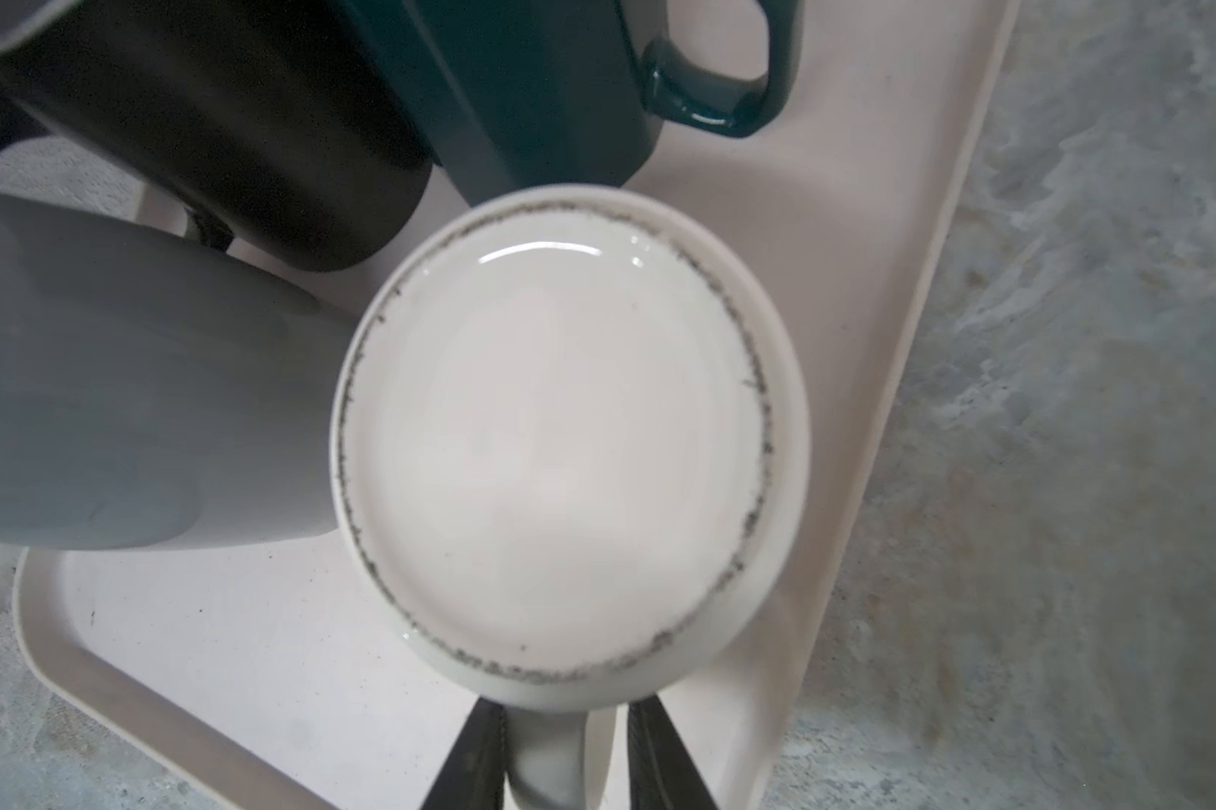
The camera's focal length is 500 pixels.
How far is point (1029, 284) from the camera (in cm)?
14.2
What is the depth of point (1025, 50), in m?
0.147
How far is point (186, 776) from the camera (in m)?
0.172
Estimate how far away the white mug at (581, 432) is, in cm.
6.9
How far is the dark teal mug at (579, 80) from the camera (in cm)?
12.0
